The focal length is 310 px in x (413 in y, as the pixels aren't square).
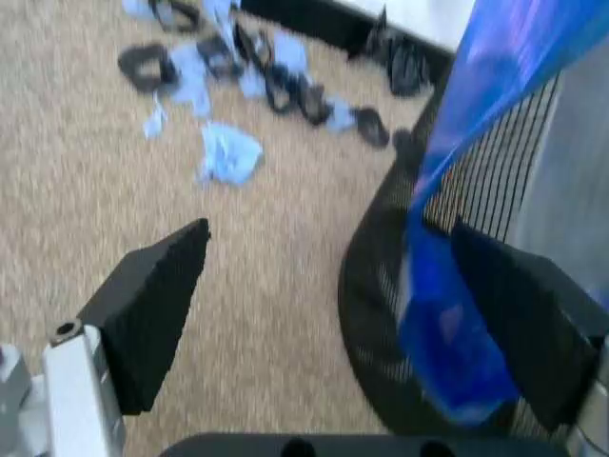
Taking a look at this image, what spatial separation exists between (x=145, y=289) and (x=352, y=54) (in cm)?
44.7

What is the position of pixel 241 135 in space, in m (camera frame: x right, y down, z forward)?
(-0.065, -0.074, 0.321)

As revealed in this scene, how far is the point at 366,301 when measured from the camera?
24.5 cm

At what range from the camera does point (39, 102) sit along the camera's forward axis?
0.27 metres

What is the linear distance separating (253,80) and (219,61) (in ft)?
0.14

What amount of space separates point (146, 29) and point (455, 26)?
1.404 ft

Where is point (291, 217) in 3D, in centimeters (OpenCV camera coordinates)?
(-1.2, -0.9, 30.7)

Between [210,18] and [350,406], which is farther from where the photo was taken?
[210,18]

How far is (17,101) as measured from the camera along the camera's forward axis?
25.9cm

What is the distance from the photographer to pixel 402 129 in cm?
44.1

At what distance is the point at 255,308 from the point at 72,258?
138 millimetres

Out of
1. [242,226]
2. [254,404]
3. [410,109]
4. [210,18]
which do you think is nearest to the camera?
[254,404]

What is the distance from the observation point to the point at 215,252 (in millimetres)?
265

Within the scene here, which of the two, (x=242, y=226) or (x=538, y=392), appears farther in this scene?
(x=242, y=226)

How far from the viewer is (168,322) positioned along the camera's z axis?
9.3cm

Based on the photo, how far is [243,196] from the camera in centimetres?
29.7

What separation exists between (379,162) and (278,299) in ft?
0.67

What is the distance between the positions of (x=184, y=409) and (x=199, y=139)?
0.615ft

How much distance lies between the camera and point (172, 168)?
11.15 inches

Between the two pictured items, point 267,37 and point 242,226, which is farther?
point 267,37

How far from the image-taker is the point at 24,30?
290 millimetres

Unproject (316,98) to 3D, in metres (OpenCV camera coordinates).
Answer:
(0.016, -0.123, 0.386)

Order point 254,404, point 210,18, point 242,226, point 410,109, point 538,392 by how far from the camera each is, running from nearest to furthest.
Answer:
point 538,392 → point 254,404 → point 242,226 → point 210,18 → point 410,109
